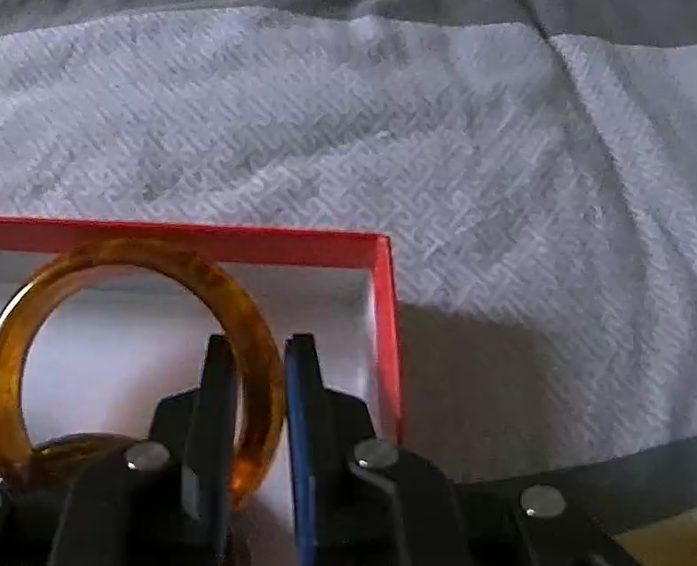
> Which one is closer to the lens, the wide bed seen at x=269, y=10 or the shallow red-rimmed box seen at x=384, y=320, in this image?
The shallow red-rimmed box
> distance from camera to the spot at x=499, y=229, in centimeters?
17 centimeters
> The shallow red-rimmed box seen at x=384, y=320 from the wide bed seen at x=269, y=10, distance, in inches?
6 inches
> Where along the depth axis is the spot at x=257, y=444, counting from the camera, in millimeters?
114 millimeters
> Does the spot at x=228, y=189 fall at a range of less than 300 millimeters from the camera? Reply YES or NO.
YES
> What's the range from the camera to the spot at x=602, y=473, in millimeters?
142 millimeters
